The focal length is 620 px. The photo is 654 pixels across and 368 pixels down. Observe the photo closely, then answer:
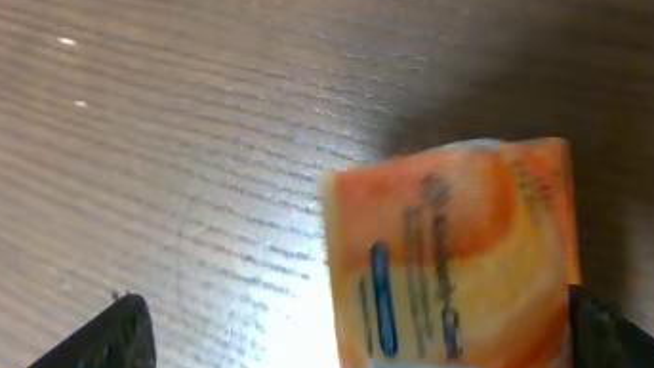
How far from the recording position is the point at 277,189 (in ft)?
0.491

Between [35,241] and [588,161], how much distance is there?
15.0 centimetres

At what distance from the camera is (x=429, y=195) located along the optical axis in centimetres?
8.4

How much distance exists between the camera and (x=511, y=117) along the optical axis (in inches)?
4.99

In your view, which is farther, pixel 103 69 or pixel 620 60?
pixel 103 69

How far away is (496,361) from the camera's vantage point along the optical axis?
0.273 feet

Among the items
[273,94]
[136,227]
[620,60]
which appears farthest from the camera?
[136,227]

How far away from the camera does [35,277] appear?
0.183m

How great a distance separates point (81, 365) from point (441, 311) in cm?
4.5

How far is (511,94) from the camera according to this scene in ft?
0.413

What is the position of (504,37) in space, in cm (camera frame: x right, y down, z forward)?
(3.7, -3.0, 12.5)

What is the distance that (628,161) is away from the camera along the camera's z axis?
0.119 m

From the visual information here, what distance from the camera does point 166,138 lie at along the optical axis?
0.160 m

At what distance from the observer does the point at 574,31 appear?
4.71 inches

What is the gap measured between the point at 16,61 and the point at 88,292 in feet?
0.226

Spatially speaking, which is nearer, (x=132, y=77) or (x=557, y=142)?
(x=557, y=142)

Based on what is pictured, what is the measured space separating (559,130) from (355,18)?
0.050 metres

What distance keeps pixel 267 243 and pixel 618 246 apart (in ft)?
0.256

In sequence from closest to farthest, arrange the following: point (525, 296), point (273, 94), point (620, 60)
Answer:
point (525, 296)
point (620, 60)
point (273, 94)

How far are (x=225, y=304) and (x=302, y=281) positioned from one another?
0.074 ft

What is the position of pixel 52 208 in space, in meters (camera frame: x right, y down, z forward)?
(-0.078, 0.007, 0.178)

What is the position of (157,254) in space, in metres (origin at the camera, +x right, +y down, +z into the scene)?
(-0.044, 0.018, 0.166)

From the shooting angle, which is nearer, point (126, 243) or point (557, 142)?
point (557, 142)
